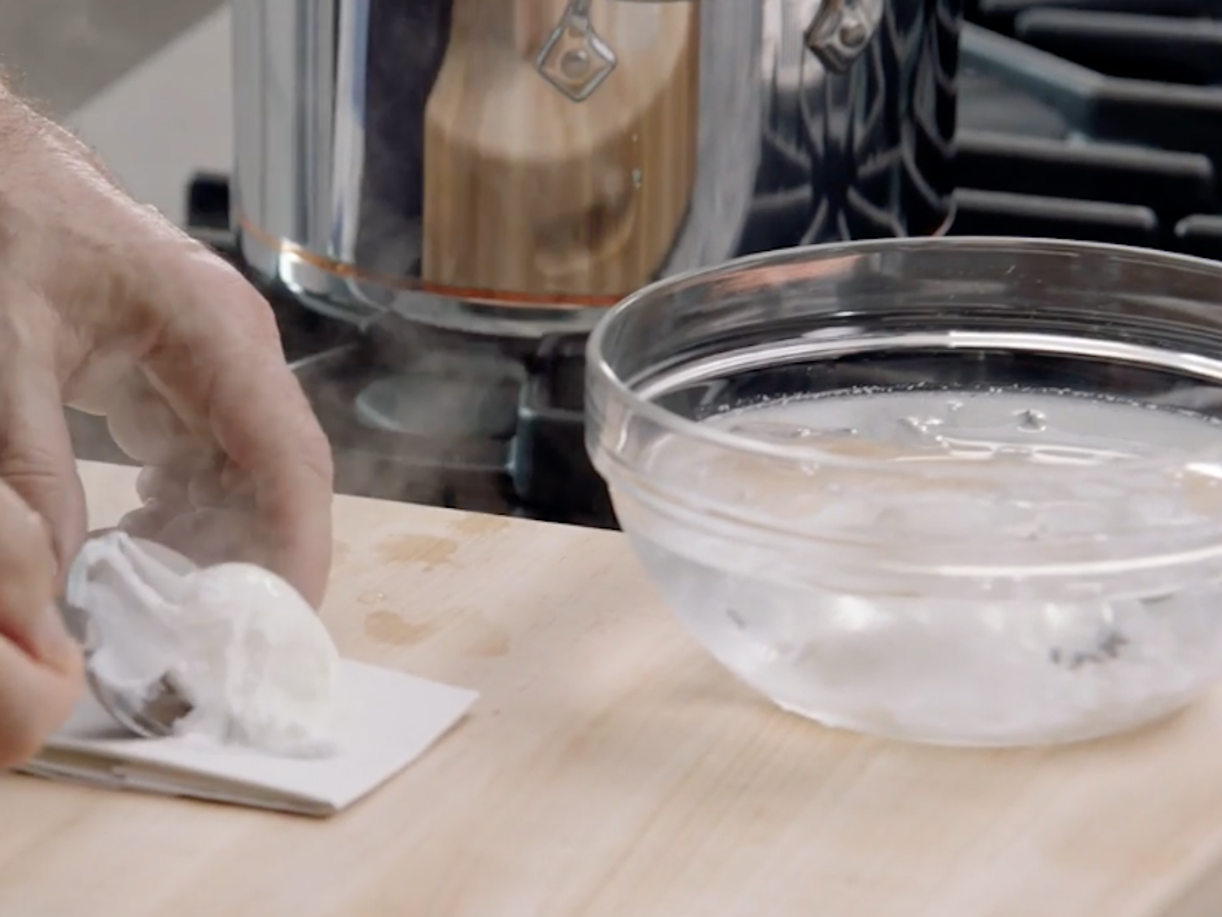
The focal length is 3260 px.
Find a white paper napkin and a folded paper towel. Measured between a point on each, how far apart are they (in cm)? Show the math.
White paper napkin: pixel (256, 776), depth ≈ 90.6 cm
Folded paper towel: pixel (234, 691), depth ≈ 92.3 cm
Difference in the image plane ≈ 2.4 cm
Depth difference = 92.3 - 90.6 = 1.7 cm
Straight-line distance = √(difference in the image plane² + depth difference²) = √(2.4² + 1.7²) = 2.9 cm
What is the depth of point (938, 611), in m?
0.924
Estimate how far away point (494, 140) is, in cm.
114.3
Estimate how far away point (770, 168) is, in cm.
116.8
